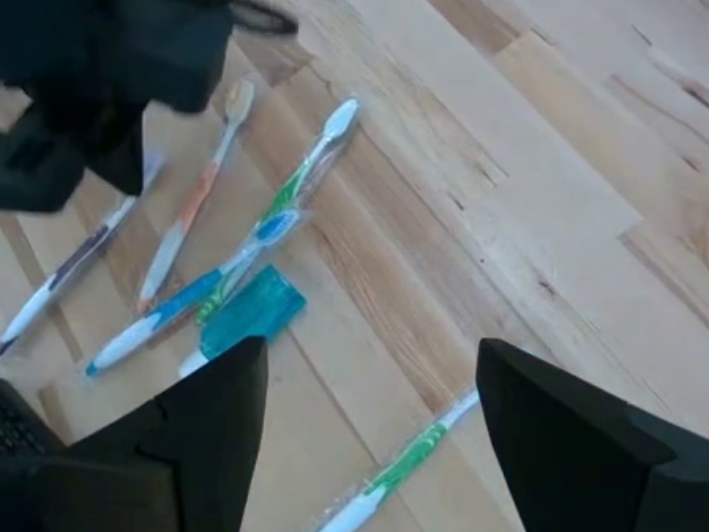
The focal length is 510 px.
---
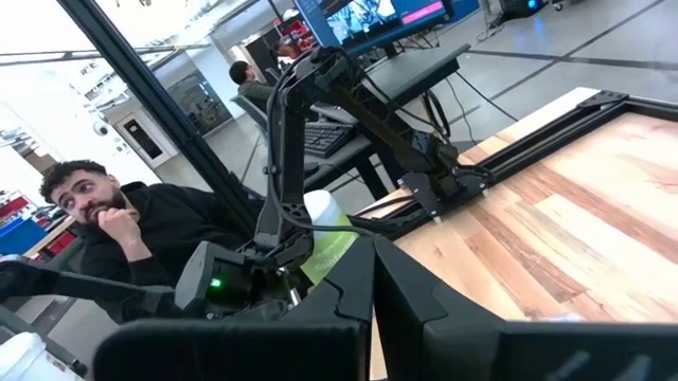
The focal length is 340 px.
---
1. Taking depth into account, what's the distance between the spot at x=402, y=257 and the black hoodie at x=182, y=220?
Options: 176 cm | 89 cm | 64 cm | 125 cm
125 cm
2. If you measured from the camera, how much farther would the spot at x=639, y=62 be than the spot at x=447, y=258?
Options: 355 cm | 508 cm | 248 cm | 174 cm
174 cm
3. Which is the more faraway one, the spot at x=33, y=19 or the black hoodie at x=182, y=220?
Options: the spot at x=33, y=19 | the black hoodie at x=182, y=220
the spot at x=33, y=19
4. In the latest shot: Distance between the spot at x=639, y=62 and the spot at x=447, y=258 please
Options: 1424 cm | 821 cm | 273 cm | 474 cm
273 cm
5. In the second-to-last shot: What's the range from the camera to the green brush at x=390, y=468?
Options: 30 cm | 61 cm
30 cm
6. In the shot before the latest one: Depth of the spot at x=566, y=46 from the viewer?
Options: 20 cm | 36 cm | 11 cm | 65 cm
36 cm
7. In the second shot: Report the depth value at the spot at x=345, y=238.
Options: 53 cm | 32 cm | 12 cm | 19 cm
53 cm
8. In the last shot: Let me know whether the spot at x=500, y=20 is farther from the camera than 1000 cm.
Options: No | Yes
No
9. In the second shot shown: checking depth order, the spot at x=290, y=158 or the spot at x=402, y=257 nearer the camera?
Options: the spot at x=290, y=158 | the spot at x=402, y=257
the spot at x=402, y=257
